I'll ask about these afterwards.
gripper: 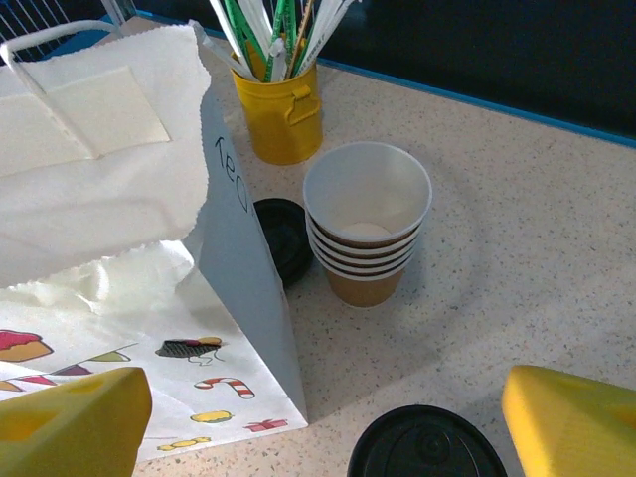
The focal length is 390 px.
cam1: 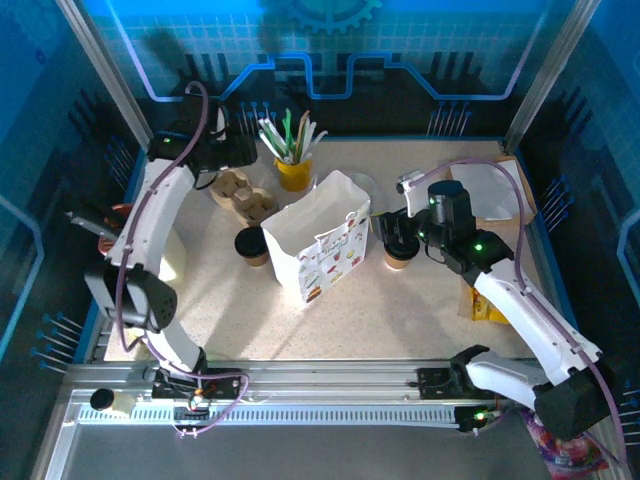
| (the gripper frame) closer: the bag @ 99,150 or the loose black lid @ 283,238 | bag |
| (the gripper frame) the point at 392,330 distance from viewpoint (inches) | 14.0 |
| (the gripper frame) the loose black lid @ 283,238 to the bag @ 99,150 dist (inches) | 8.3 |
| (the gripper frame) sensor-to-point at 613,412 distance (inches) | 2.7 |
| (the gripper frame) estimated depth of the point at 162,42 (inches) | 6.3 |
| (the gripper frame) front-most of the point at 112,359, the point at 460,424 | point at 112,359 |
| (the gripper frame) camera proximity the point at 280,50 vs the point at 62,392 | point at 62,392 |
